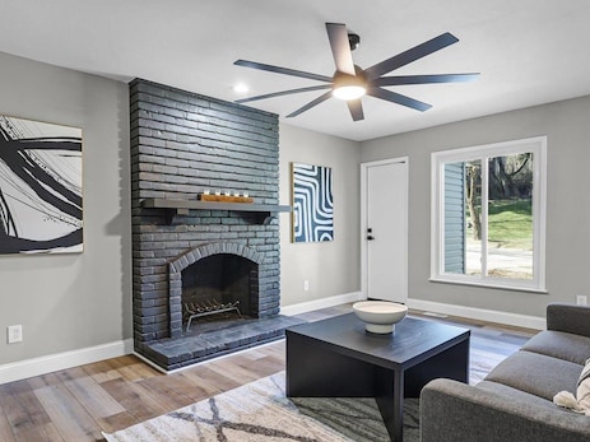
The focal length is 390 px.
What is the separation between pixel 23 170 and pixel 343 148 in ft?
12.7

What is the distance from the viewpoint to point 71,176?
315 centimetres

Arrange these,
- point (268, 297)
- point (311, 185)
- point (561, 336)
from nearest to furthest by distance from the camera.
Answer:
1. point (561, 336)
2. point (268, 297)
3. point (311, 185)

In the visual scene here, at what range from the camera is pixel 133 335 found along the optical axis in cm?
350

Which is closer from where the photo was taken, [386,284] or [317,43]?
[317,43]

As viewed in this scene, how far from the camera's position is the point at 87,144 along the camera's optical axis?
10.8 ft

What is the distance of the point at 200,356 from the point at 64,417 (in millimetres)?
1063

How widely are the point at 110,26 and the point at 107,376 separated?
2475 millimetres

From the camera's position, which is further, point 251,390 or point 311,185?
point 311,185

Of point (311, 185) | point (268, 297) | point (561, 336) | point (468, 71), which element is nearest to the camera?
point (561, 336)

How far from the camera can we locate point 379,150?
18.2ft

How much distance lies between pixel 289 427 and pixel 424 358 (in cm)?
85

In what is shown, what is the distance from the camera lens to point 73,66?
3.17 m

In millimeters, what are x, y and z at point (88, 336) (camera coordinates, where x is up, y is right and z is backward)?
(-983, -1740, -3246)

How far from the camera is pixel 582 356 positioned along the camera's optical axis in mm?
1939

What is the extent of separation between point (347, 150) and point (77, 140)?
354 cm

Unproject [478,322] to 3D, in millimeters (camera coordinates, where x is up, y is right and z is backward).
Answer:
(-1176, 2110, -4346)

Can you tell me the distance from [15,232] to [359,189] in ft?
13.9

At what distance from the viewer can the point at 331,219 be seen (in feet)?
17.7

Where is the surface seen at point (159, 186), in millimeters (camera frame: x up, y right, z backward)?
(303, -1209, -3505)

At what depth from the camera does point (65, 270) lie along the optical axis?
3144 mm

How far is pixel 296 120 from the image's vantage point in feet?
15.6

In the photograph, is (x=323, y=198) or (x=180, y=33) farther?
(x=323, y=198)
